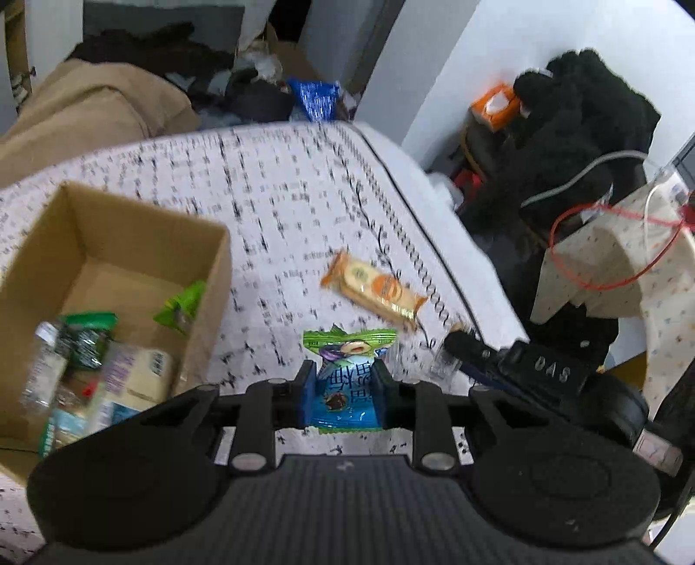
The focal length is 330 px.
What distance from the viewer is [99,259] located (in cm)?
24.2

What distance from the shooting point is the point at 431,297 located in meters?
0.346

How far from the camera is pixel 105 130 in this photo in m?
0.414

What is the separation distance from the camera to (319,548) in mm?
39

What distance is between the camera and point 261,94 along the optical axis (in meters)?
1.127

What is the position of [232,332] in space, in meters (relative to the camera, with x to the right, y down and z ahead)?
(-0.096, 0.037, 0.266)

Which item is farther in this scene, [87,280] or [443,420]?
[87,280]

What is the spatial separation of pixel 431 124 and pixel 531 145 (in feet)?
0.967

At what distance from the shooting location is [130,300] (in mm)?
240

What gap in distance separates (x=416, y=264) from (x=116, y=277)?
0.314 m

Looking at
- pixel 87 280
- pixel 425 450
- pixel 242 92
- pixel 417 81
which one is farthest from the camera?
pixel 242 92

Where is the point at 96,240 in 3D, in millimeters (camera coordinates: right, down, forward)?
(-217, -43, 220)

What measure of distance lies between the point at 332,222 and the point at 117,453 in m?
0.329

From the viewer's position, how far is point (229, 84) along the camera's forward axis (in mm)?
1031

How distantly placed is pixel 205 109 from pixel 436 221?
1.129 m

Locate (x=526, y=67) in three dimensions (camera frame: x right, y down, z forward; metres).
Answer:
(0.533, -0.649, 0.665)

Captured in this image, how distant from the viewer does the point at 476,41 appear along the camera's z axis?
553 millimetres

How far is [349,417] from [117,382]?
14.1 centimetres

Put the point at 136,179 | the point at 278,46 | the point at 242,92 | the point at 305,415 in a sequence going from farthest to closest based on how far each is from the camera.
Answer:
the point at 278,46
the point at 242,92
the point at 136,179
the point at 305,415

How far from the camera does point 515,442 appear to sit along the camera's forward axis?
6.1 cm

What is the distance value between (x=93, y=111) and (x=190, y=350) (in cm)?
60.6

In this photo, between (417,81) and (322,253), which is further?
(417,81)
